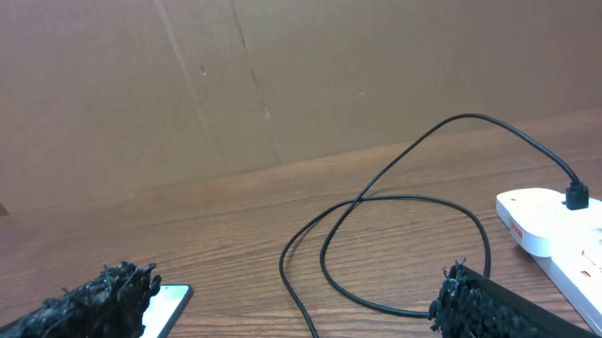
| forward distance from fingertips along the gripper's axis to the white adapter | 13.6 centimetres |
| tool tip to the plug along axis | 15.0 centimetres |
| the white adapter left-right relation to gripper | right |
| the plug lateral position vs fingertips | right: 23.2 centimetres |
